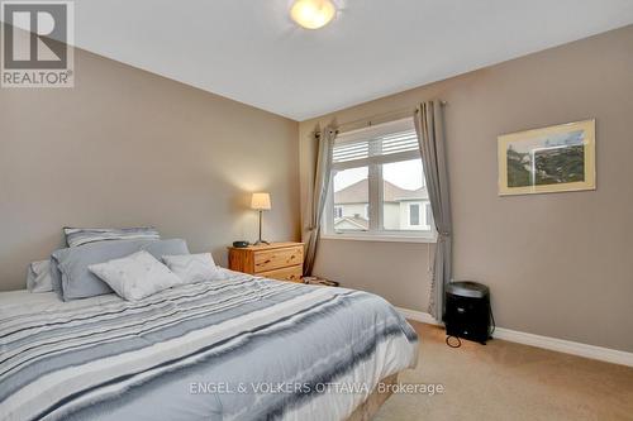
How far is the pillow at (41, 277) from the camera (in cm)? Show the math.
Opposite edges: (40, 260), (40, 292)
Physical span ≈ 21.4 cm
Span in pixels = 292 - 260 = 32 px
Focal length ≈ 300 px
Distance from the camera = focal length × physical span / span in pixels = 300 × 21.4 / 32 = 200.6 cm
